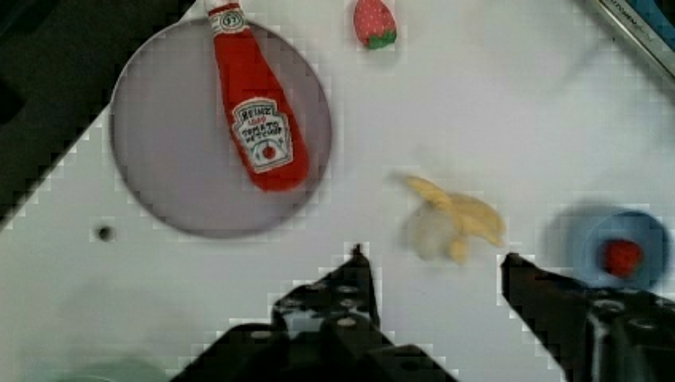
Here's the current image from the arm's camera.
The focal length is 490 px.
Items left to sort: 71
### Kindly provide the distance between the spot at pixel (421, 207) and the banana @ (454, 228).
About 4.5 centimeters apart.

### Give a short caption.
Robot gripper above toy food

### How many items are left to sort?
71 items

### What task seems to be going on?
Robot sorting toy food

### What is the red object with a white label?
Heinz tomato ketchup bottle

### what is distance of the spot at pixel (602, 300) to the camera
About 12.7 centimeters.

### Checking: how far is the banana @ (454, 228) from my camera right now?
Estimated at 56.3 centimeters.

